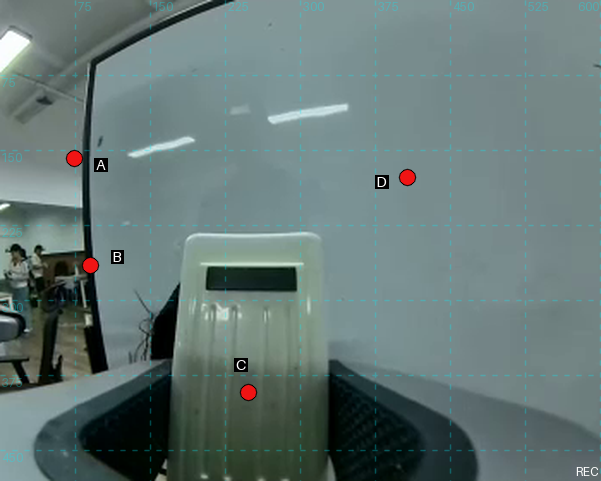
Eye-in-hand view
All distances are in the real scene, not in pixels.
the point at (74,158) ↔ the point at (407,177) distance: 5.15 meters.
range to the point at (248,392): 0.08 meters.
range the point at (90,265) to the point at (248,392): 0.50 meters.
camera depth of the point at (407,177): 0.33 meters.
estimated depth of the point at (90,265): 0.39 meters.
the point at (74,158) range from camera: 3.29 meters.
